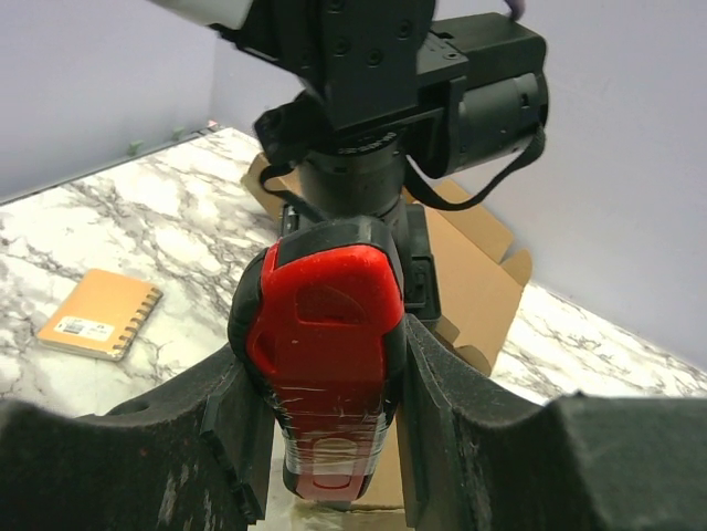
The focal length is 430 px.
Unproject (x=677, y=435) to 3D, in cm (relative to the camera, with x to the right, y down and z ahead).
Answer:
(2.4, 1.2, 3.2)

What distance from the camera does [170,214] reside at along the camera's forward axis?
2.050 ft

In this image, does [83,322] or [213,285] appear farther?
[213,285]

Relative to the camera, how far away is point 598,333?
2.337ft

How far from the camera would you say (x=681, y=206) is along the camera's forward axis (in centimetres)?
63.1

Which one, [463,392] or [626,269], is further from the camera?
[626,269]

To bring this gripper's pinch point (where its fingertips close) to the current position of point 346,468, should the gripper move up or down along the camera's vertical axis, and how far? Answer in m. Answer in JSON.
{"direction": "down", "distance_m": 0.049}

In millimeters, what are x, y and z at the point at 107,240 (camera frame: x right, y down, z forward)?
(-318, -36, 548)

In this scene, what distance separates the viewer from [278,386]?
10.5 cm

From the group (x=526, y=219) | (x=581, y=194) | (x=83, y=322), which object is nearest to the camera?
(x=83, y=322)

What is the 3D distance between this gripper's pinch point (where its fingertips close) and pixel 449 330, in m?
0.43

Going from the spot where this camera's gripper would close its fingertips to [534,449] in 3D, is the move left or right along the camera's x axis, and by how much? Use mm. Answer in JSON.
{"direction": "right", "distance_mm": 23}

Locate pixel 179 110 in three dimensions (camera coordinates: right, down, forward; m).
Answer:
(-0.339, -0.303, 0.822)

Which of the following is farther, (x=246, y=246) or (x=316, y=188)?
(x=246, y=246)

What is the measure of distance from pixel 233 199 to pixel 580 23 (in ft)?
1.84

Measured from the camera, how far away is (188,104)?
0.84 meters

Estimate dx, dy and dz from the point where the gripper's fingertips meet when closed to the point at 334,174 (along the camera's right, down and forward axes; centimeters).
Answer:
(-0.5, -6.3, 5.0)

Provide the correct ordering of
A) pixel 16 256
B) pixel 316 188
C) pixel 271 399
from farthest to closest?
pixel 16 256 > pixel 316 188 > pixel 271 399

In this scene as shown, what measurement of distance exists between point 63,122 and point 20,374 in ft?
1.33

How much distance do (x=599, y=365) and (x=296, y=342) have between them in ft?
2.25

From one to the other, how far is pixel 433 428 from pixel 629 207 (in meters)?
0.72

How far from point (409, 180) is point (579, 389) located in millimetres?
493

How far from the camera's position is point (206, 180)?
0.71 metres

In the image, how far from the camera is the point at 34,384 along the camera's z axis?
38.9cm

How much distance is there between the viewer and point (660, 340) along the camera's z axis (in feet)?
2.41

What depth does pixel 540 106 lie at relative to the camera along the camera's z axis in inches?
8.44

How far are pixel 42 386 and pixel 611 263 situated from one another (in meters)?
0.79
